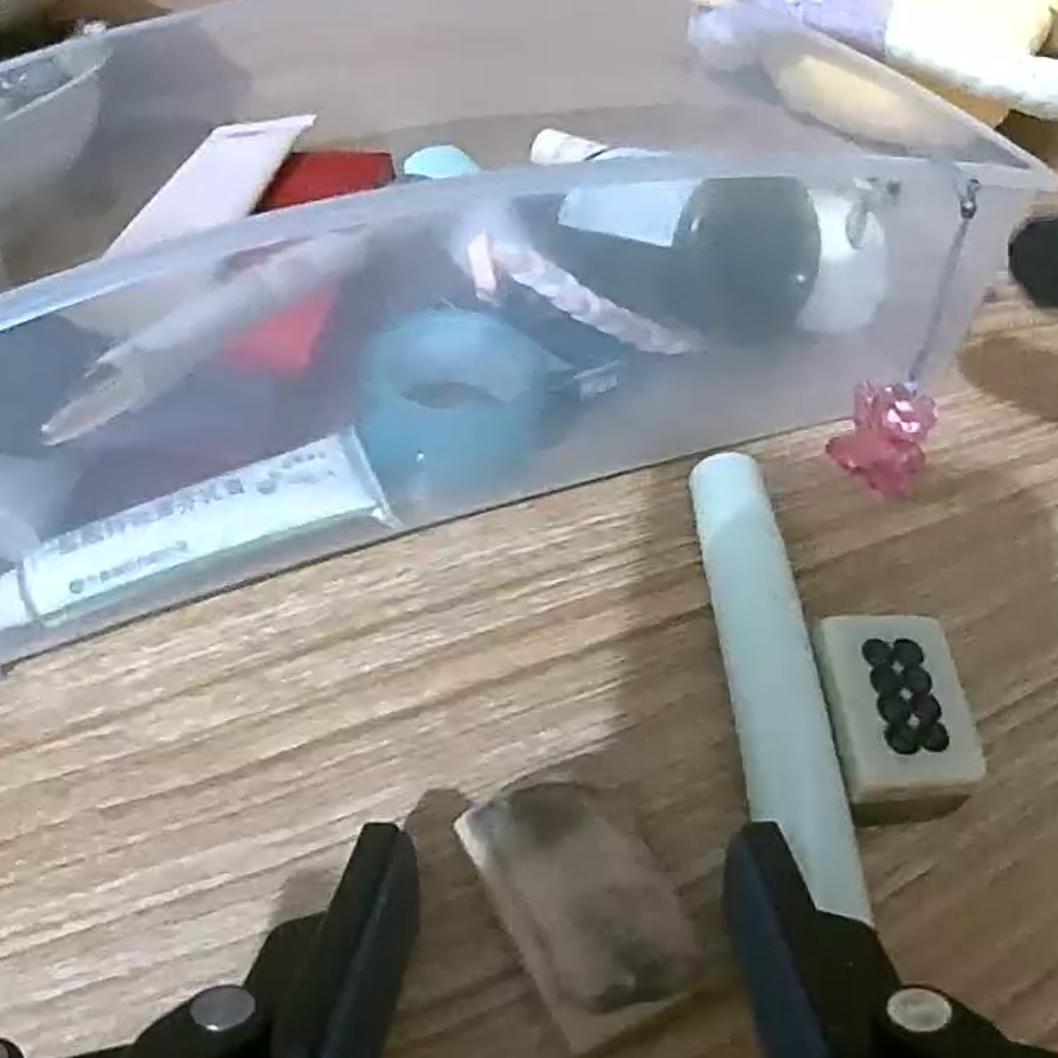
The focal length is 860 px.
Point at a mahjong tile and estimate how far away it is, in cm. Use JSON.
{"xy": [902, 722], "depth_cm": 13.5}
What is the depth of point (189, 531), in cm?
14.0
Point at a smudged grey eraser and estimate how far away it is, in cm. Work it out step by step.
Location: (576, 916)
Opposite edges: (509, 939), (658, 858)
Span in the image = sqrt((658 - 509)**2 + (939 - 858)**2) = 170 px
True span ~ 2.5 cm
Distance = focal length * true span / span in the image = 860 * 2.5 / 170 = 12.6 cm
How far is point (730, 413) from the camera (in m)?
0.18
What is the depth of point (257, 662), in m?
0.15
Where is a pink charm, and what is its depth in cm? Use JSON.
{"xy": [882, 430], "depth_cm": 18.4}
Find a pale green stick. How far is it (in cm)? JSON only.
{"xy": [770, 652], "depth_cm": 14.1}
